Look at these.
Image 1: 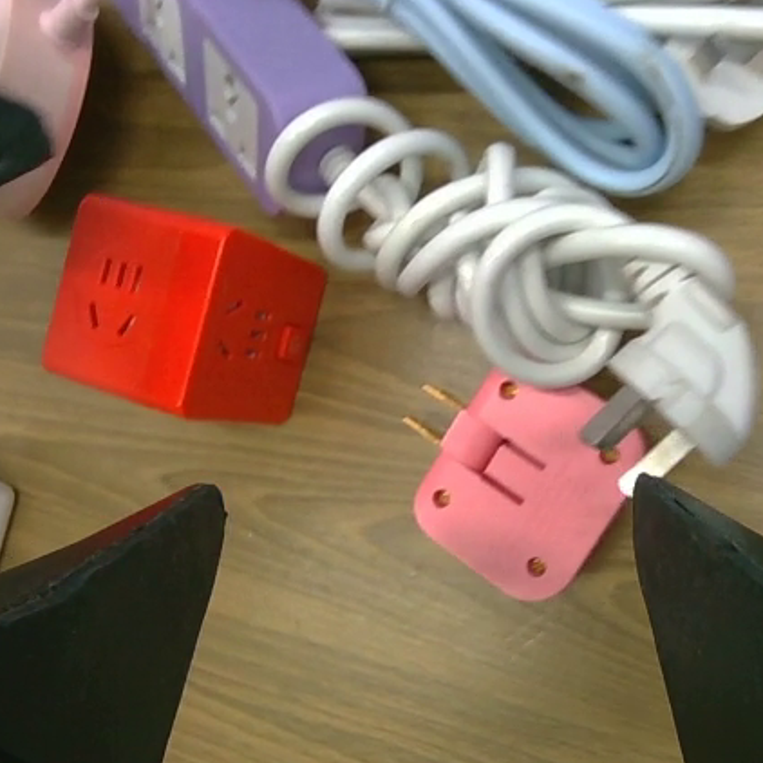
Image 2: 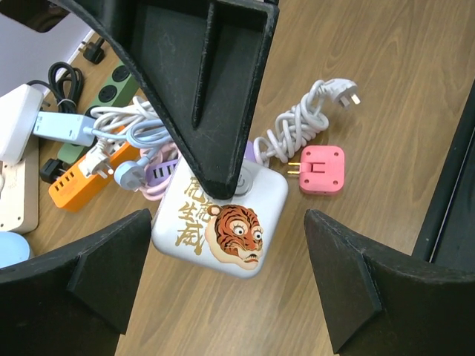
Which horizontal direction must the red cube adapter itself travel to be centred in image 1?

right

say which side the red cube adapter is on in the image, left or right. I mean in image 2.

right

